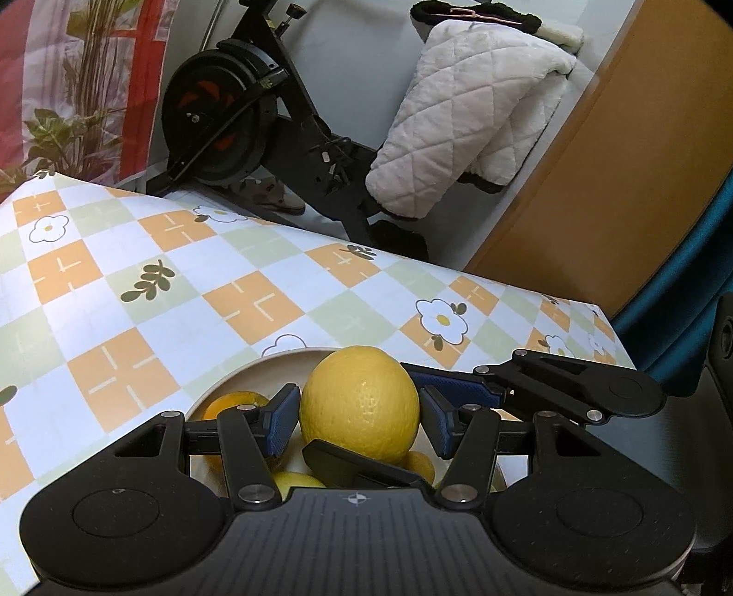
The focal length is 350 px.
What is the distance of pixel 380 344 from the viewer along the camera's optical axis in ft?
0.88

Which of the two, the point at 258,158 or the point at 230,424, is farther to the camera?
the point at 258,158

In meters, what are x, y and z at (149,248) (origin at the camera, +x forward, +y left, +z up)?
(0.237, 0.174, 0.041)

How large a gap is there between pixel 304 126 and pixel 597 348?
716mm

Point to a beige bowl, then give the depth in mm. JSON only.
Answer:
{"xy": [255, 367], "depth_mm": 178}

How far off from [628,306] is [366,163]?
0.70m

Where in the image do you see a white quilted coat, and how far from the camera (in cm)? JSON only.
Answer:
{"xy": [468, 113], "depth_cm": 56.9}

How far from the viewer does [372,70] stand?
97.5cm

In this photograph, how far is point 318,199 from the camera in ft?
3.27

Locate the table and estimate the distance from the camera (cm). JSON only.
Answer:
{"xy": [135, 284], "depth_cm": 20.9}

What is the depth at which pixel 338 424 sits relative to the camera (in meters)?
0.13

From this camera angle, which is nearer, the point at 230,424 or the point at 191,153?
the point at 230,424

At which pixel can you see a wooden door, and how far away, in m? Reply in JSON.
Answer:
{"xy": [597, 183], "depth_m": 0.464}

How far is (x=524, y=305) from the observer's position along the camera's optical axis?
1.374 ft

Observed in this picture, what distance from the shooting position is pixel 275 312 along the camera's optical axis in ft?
0.82

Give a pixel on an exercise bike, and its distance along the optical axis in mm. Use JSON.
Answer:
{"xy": [227, 113], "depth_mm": 863}

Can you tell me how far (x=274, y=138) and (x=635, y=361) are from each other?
109.4 cm

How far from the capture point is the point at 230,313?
0.23m

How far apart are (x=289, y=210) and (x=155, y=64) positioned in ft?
2.35

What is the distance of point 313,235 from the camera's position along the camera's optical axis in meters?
0.34

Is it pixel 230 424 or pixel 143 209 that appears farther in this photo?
pixel 143 209

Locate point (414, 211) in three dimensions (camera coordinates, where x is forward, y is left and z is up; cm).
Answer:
(72.0, -10.2, 18.5)
